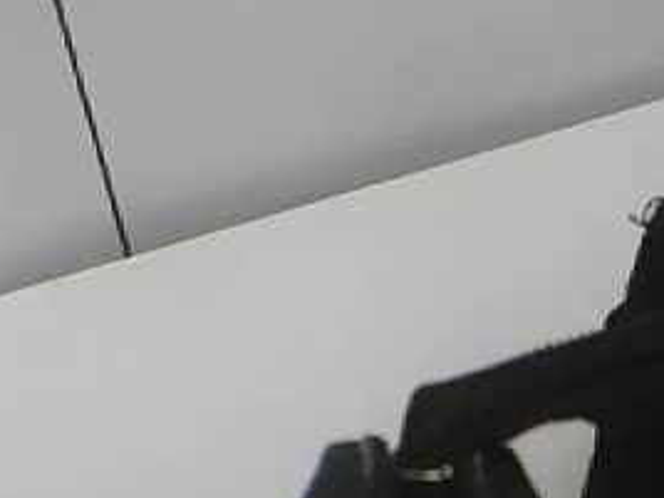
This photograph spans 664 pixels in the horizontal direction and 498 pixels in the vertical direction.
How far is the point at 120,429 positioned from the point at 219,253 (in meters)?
0.099

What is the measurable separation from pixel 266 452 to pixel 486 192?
6.47 inches

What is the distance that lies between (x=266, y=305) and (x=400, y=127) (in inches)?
4.86

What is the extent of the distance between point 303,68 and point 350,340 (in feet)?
0.425

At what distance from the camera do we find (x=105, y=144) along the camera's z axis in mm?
504

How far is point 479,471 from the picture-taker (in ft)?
0.358

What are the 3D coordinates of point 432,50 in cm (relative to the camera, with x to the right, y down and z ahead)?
(4.5, -8.8, 53.6)

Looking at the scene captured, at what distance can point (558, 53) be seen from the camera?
22.10 inches

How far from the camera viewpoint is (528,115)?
57.6cm

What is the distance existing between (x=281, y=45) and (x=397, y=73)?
58 mm

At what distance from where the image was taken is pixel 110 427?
43.4cm

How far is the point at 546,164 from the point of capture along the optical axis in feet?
1.740

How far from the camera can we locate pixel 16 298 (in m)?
0.496

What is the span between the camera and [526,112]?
1.884 ft

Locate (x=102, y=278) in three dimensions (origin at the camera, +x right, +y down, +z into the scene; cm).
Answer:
(-9.3, 1.2, 50.0)

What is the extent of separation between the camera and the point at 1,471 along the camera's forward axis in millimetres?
424

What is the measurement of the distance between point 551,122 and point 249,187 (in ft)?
0.499

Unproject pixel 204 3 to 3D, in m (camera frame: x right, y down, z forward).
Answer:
(-0.051, -0.098, 0.485)
